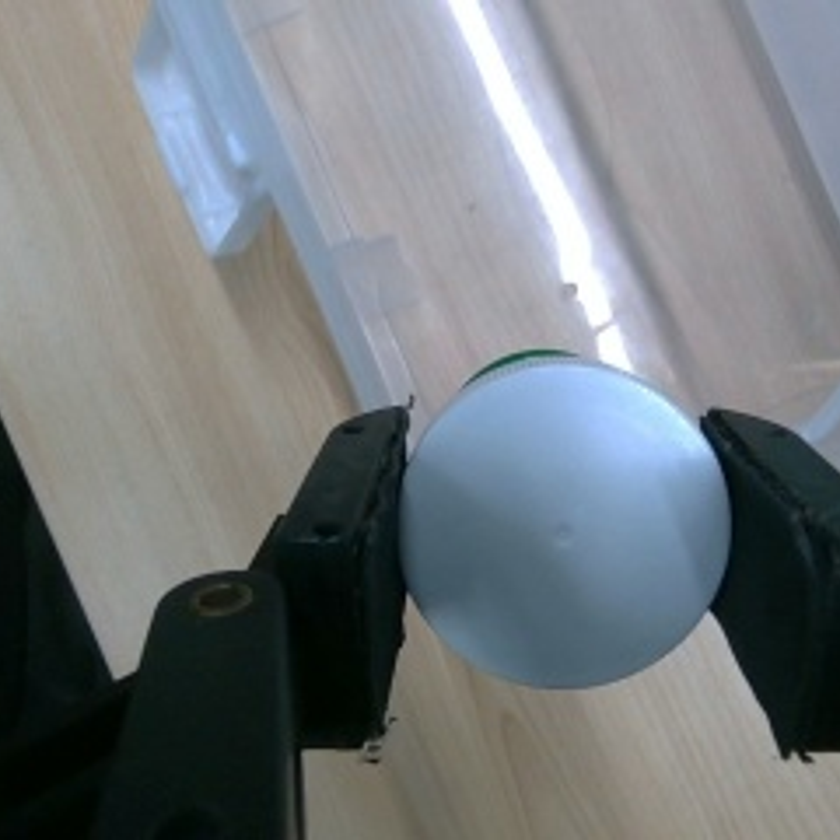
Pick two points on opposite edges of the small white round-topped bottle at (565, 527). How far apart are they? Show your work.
Physical size ≈ 3.7 cm
Opposite edges: (565, 358), (565, 687)
Apparent size = 687 - 358 = 329 px
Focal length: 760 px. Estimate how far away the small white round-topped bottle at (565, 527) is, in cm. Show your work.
Distance = focal length * physical size / apparent size = 760 * 3.7 / 329 = 8.5 cm
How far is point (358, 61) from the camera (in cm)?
28.9
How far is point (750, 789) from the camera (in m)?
0.288
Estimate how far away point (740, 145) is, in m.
0.289
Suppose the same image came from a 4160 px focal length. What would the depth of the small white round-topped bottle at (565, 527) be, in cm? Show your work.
Distance = focal length * physical size / apparent size = 4160 * 3.7 / 329 = 46.8 cm
